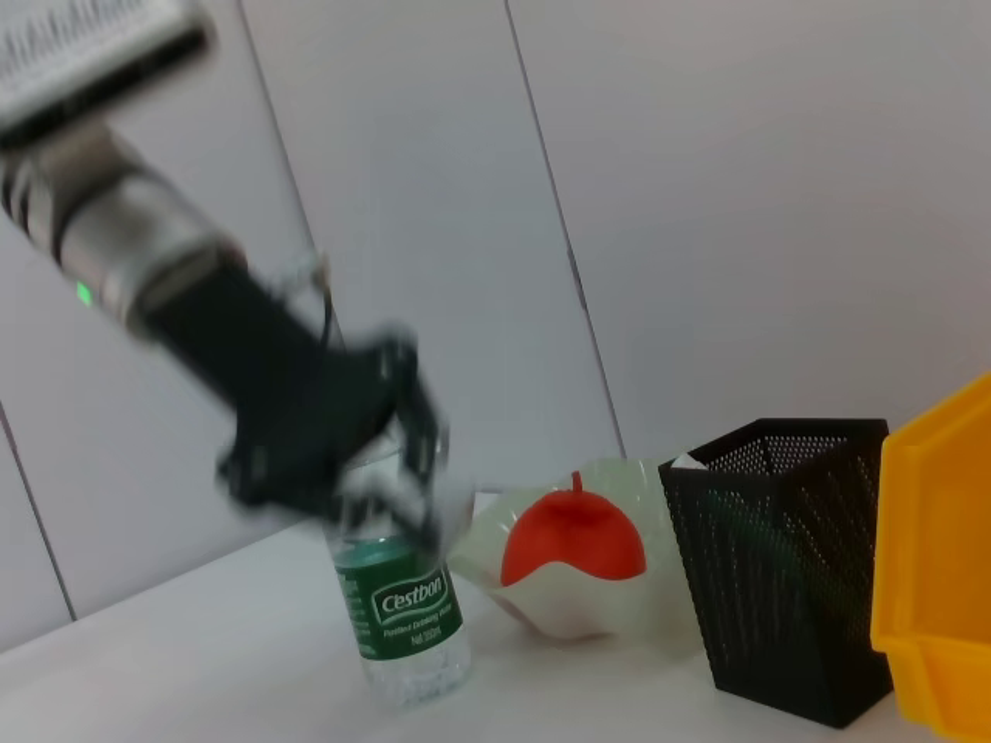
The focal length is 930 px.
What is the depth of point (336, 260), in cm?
98.8
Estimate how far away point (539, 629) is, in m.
0.517
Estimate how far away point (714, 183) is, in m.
0.609
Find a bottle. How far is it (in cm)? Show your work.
Position in the image: (400, 599)
Edge pixels: (353, 627), (455, 599)
Apparent size = sqrt((455 - 353)^2 + (627 - 599)^2) = 106 px
Real size ≈ 5.5 cm
Depth = focal length * real size / apparent size = 930 * 5.5 / 106 = 48.3 cm
